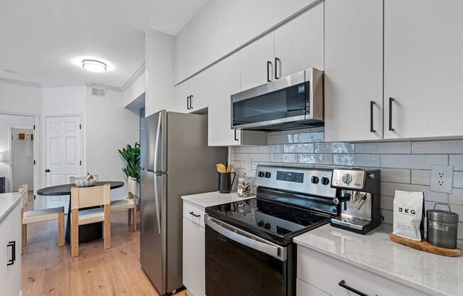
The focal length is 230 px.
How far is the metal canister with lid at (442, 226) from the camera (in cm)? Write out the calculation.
Edges: (446, 204), (446, 248)
Physical size ≈ 18.1 cm
Size in pixels = 248 - 204 = 44 px
Distance from the camera = focal length * physical size / size in pixels = 230 * 18.1 / 44 = 94.6 cm
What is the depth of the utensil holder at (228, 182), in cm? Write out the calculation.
Edges: (227, 172), (226, 193)
Physical size ≈ 19.9 cm
Size in pixels = sqrt((227 - 226)^2 + (193 - 172)^2) = 21 px
Distance from the camera = focal length * physical size / size in pixels = 230 * 19.9 / 21 = 218.0 cm
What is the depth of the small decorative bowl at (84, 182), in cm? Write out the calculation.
Edges: (74, 182), (95, 182)
Physical size ≈ 30.6 cm
Size in pixels = 95 - 74 = 21 px
Distance from the camera = focal length * physical size / size in pixels = 230 * 30.6 / 21 = 335.1 cm
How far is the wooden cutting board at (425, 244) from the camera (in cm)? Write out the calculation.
Edges: (389, 237), (461, 255)
Physical size ≈ 30.9 cm
Size in pixels = sqrt((461 - 389)^2 + (255 - 237)^2) = 74 px
Distance from the camera = focal length * physical size / size in pixels = 230 * 30.9 / 74 = 96.0 cm
